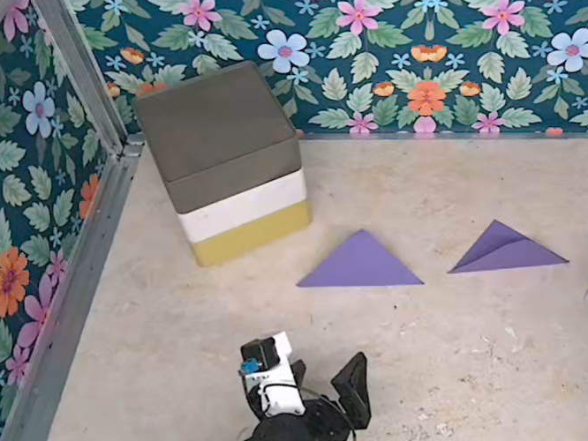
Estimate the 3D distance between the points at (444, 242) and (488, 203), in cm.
11.4
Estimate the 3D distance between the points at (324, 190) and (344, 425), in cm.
51.4
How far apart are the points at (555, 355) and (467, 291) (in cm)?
16.4
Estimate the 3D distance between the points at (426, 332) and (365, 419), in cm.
27.2
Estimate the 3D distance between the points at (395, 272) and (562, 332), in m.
0.27
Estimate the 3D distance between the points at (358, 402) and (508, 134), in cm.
69.3
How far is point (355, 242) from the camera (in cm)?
100.8
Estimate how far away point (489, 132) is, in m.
1.26
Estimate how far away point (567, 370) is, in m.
0.94
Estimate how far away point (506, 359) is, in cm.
94.5
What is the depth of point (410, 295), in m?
1.01
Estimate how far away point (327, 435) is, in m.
0.72
